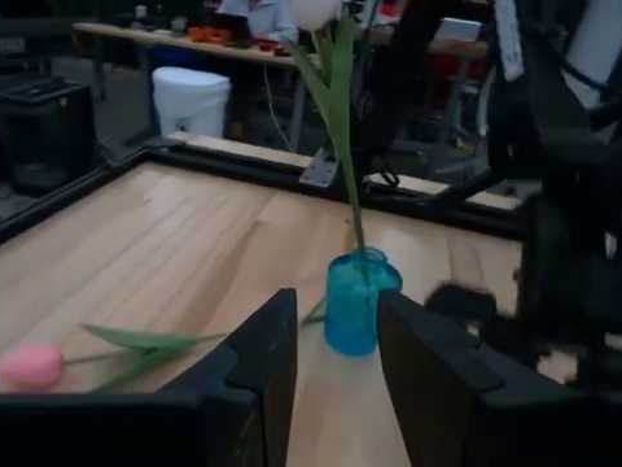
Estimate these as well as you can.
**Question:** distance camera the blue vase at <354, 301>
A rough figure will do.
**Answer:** 369 mm

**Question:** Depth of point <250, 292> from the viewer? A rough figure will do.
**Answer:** 469 mm

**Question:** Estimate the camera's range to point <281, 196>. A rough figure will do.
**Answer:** 690 mm

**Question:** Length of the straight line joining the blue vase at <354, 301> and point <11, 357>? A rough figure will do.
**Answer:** 283 mm

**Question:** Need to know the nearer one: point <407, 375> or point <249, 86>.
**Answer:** point <407, 375>

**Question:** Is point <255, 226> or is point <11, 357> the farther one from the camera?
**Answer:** point <255, 226>

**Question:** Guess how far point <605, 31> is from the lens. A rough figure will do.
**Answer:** 3529 mm

